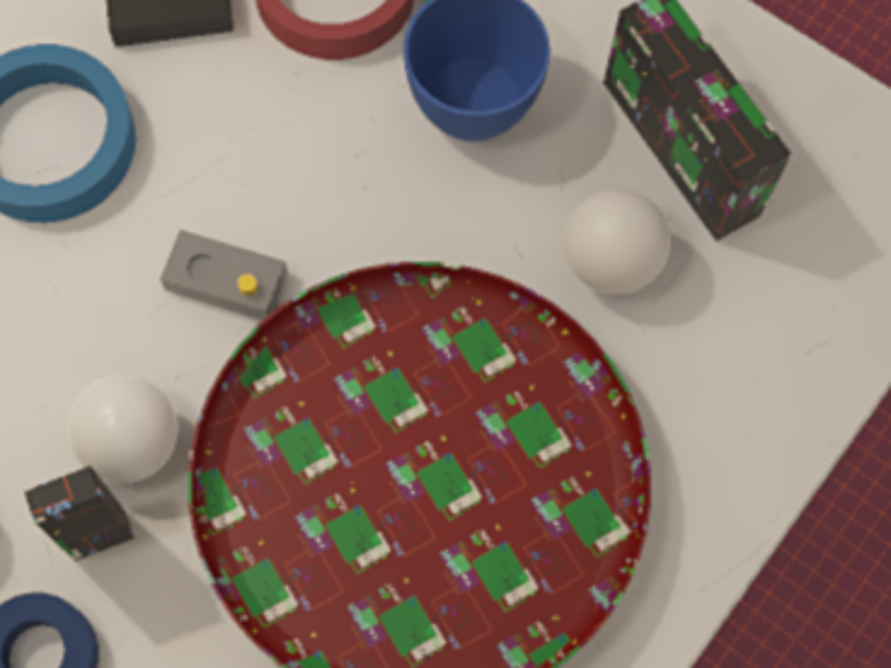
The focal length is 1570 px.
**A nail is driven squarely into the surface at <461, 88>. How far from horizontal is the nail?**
around 90 deg

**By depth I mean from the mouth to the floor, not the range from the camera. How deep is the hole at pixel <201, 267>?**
around 4 millimetres

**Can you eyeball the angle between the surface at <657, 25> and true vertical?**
around 90 deg

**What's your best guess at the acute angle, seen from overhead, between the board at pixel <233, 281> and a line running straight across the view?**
around 18 deg

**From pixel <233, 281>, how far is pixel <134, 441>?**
around 114 millimetres

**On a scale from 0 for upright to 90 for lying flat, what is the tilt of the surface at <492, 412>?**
around 90 deg

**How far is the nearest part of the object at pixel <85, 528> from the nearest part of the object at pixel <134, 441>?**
around 9 millimetres

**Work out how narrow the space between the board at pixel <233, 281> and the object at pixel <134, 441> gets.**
around 60 millimetres

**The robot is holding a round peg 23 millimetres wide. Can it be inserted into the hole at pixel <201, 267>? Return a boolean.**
false

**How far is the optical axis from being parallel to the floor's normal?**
around 20 deg

